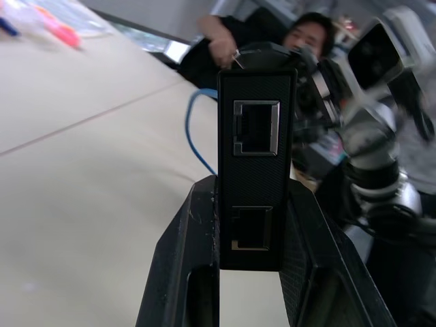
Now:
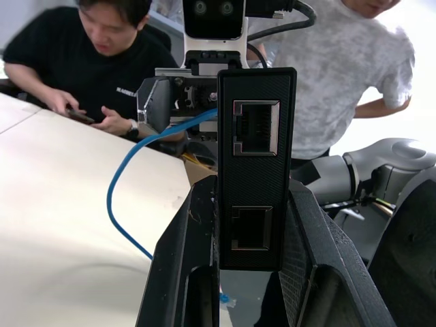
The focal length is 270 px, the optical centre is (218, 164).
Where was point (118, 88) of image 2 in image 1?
hidden
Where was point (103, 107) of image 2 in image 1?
hidden
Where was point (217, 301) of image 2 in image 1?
on the gripper
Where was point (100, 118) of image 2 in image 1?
hidden
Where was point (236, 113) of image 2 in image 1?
moved
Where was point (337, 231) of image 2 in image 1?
on the gripper
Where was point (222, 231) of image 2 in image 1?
on the gripper
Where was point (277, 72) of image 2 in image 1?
on the gripper
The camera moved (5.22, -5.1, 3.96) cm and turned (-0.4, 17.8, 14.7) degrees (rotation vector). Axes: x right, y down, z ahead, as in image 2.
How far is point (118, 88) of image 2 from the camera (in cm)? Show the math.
Same point in image 1: hidden, so can't triangulate
Depth ≈ 86.7 cm
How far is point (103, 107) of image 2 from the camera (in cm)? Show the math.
Same point in image 1: hidden, so can't triangulate
Depth ≈ 85.5 cm
